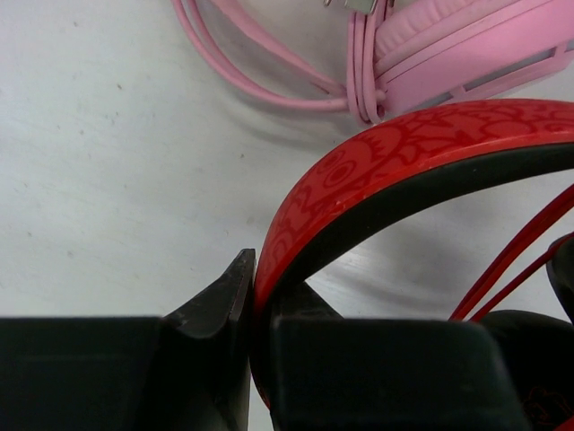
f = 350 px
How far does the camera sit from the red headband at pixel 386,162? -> approximately 0.080 meters
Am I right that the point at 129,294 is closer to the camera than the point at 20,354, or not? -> no
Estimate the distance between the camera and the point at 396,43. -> approximately 0.143 meters
